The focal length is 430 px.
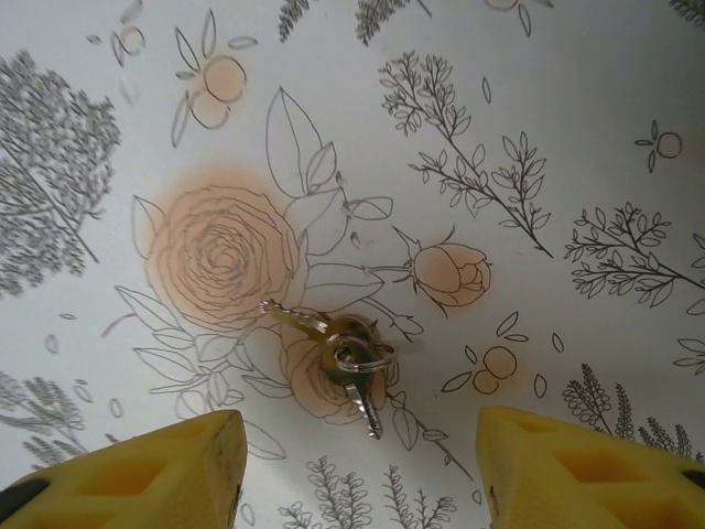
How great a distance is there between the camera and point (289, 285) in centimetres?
11.0

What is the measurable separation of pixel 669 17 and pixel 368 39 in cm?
6.6

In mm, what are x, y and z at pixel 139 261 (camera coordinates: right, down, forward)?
(-57, -1, 112)

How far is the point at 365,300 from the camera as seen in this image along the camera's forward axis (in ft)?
0.358

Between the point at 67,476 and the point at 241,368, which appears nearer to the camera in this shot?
the point at 67,476

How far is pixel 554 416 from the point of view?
4.33 inches

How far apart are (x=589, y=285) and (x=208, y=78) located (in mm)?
105

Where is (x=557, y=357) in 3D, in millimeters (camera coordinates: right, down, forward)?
(51, 24, 108)

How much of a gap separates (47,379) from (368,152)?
109mm

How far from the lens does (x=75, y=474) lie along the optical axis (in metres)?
0.066

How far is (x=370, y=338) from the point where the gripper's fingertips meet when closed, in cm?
2.4

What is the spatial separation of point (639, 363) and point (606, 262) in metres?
0.027

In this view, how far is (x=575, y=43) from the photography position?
9.6cm

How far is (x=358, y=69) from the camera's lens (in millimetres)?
101

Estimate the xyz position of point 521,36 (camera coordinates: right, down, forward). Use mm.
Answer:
(38, -52, 97)

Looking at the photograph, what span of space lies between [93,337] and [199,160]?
0.057 metres

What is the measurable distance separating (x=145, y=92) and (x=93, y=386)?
0.081 metres

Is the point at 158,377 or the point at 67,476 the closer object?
the point at 67,476

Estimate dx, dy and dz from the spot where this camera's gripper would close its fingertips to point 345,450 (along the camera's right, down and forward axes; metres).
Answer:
(-0.004, 0.015, 0.023)

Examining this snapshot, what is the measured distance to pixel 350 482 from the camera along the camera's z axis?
0.117m

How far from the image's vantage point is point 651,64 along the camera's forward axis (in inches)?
3.77

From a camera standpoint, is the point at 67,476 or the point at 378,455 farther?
the point at 378,455

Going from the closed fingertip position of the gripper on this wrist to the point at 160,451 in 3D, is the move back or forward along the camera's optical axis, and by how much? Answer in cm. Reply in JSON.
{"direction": "back", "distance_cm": 2.0}

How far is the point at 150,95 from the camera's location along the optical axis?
0.105 m

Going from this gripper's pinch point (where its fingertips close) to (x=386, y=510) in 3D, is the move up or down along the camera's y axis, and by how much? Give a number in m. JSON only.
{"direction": "down", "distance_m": 0.032}
